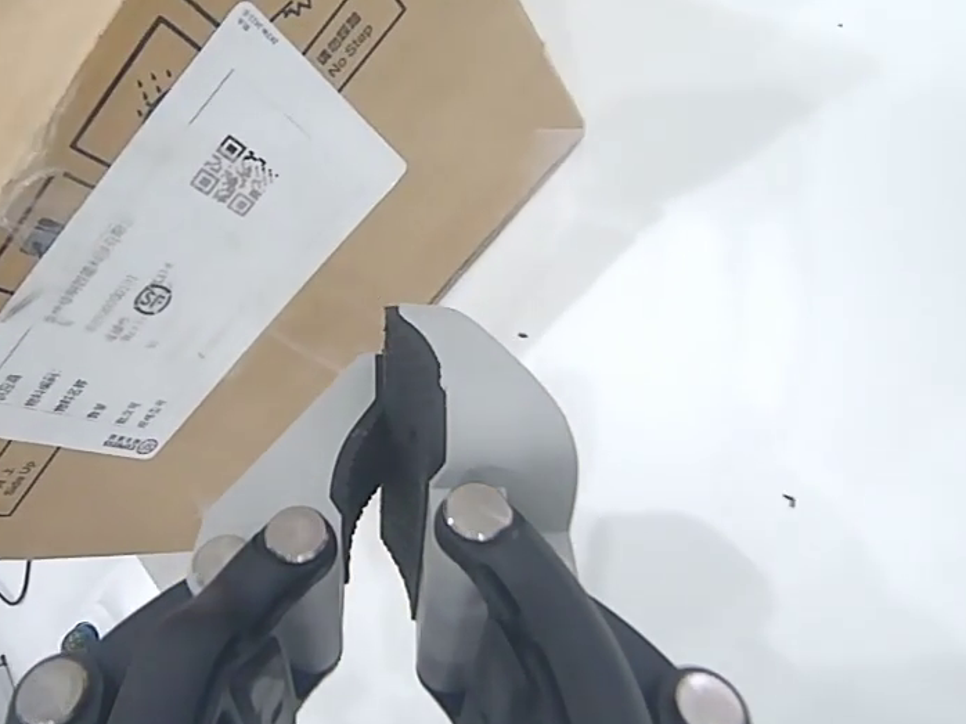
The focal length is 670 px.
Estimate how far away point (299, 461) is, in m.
0.100
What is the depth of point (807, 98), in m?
0.204
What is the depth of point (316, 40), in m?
0.153
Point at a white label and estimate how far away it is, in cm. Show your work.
Location: (252, 169)
Endpoints: (30, 441), (327, 81)
Apparent size = sqrt((327 - 30)**2 + (441 - 81)**2) = 467 px
Physical size ~ 12.5 cm
Distance from the camera = focal length * physical size / apparent size = 670 * 12.5 / 467 = 17.9 cm
